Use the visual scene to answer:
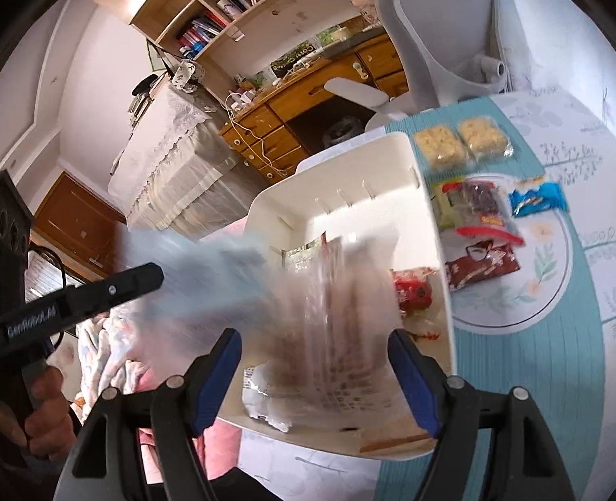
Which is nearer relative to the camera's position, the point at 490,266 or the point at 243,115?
the point at 490,266

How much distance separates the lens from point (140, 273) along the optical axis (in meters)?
0.130

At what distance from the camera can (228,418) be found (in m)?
0.202

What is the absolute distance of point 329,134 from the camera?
4.844ft

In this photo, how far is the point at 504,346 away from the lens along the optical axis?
0.516ft

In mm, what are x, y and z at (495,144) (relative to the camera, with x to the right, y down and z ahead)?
(246, -146, 236)

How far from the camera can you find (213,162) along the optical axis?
129.9 centimetres

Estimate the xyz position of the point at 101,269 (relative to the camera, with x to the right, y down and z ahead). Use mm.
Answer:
(-2639, 190, 2334)

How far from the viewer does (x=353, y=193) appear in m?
0.349

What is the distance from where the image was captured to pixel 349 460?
0.180 meters

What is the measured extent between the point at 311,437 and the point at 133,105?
1970mm

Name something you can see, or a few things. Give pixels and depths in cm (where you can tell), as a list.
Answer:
- blue packet (538, 197)
- brown packet (482, 262): 19.9 cm
- white bin (434, 247)
- blurred clear packet (338, 310)
- red-topped snack bag (475, 210): 20.8 cm

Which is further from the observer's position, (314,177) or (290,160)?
(290,160)

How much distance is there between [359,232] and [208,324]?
0.236 m

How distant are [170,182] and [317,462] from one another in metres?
1.677

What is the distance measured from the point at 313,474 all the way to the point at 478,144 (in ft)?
1.482

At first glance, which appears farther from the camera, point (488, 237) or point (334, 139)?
point (334, 139)

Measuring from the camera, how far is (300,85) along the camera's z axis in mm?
953
